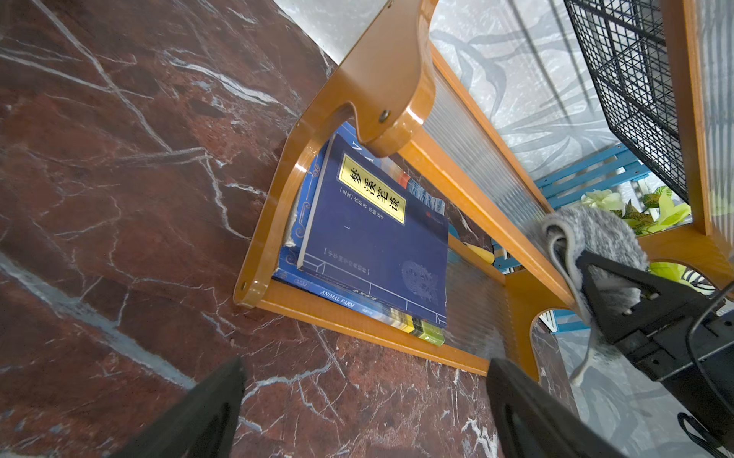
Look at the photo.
Q: Which one is farther, camera-wise: the spot at column 403, row 232 or the spot at column 75, row 283? Use a full sentence.
A: Given the spot at column 403, row 232 and the spot at column 75, row 283, the farther one from the lens is the spot at column 403, row 232.
Q: I need to know: is the spot at column 256, row 94 over 60 cm from the camera? Reply YES or NO.
A: NO
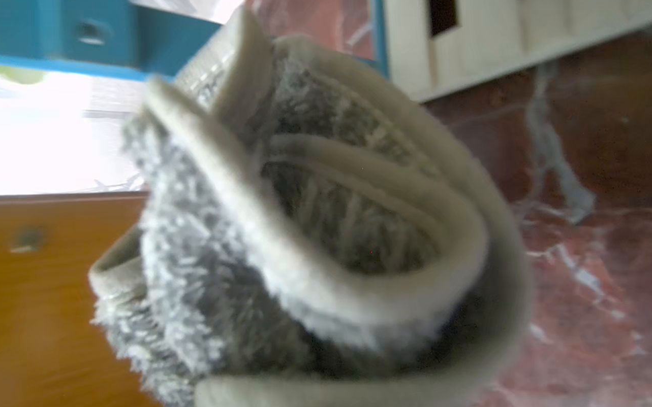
Q: Which one is farther, camera-wise: the spot at column 63, row 114 or the spot at column 127, row 23? Use a full sentence.
A: Given the spot at column 63, row 114 and the spot at column 127, row 23, the farther one from the lens is the spot at column 63, row 114.
Q: I need to know: is the spot at column 473, row 72 over 8 cm from the camera? Reply YES or NO.
A: YES
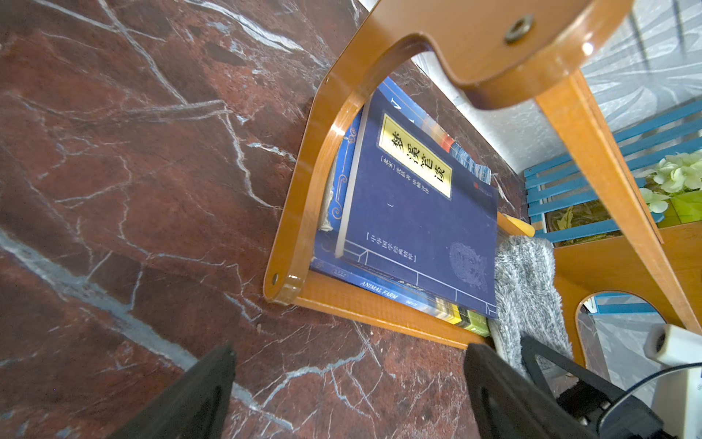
Q: Which one is farther, camera-wise: the spot at column 380, row 332 or the spot at column 582, row 252? Use a full sentence.
A: Given the spot at column 380, row 332 and the spot at column 582, row 252, the farther one from the lens is the spot at column 582, row 252.
Q: I need to know: is the spot at column 238, row 329 over 5.9 cm from the camera? Reply YES or NO.
A: YES
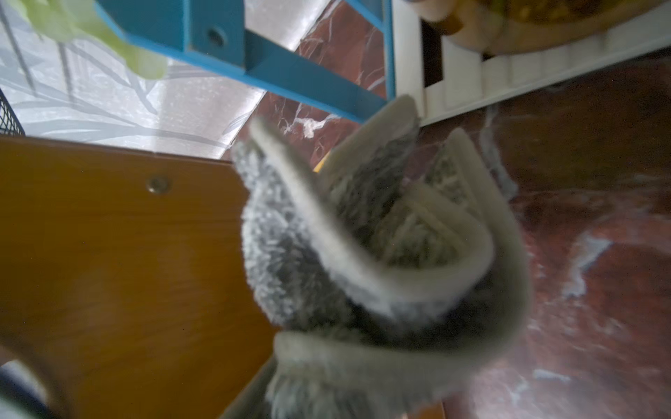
Q: Which one is farther, camera-wise: the spot at column 470, row 17 or the spot at column 200, row 21? Use a full sentence.
A: Given the spot at column 470, row 17 and the spot at column 200, row 21, the farther one from the lens is the spot at column 470, row 17.
Q: I need to know: is the spot at column 130, row 38 over 3 cm from the camera? Reply YES or NO.
A: YES
